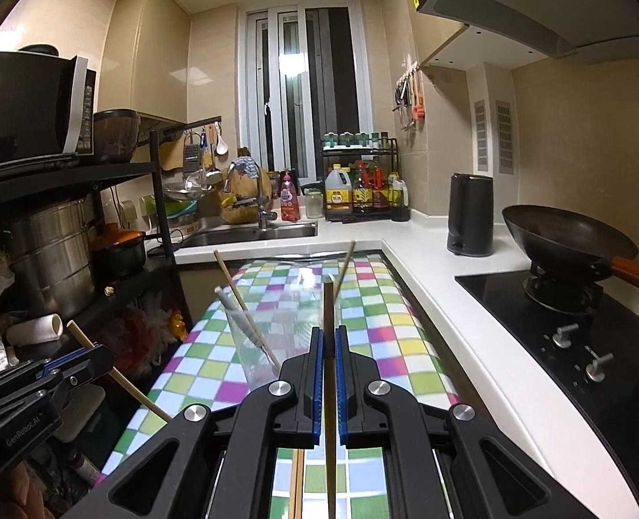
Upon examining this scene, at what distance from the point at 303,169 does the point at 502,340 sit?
141.8cm

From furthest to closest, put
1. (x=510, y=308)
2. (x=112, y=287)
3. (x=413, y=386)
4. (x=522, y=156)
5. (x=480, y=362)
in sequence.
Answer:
(x=522, y=156) → (x=112, y=287) → (x=510, y=308) → (x=413, y=386) → (x=480, y=362)

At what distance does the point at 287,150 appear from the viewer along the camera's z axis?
151.6 cm

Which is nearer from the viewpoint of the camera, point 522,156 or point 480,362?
point 480,362

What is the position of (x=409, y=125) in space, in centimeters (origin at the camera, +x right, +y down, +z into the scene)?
(40.0, -61.2, 108.3)

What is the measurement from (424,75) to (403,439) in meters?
1.195

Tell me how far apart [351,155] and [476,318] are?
44.99 inches

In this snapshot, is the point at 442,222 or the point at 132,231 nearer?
the point at 132,231

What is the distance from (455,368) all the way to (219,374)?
40.9cm

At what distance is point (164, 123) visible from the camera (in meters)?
1.192

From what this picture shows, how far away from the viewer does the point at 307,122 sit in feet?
4.772

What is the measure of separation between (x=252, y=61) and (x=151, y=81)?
2.289ft

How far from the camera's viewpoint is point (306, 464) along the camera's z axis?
0.255m

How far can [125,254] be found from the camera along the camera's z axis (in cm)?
73.8

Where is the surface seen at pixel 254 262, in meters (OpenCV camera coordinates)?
(-0.233, 0.009, 0.955)

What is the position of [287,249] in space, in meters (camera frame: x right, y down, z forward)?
(-0.114, -0.037, 0.973)

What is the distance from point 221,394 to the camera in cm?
37.2

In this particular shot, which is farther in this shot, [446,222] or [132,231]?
[446,222]

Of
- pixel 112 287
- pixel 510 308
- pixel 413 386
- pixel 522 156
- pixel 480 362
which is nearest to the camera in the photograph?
pixel 480 362

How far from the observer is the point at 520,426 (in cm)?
19.7

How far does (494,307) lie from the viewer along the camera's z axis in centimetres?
44.4

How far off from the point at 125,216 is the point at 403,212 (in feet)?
4.402

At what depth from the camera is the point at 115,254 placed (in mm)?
702
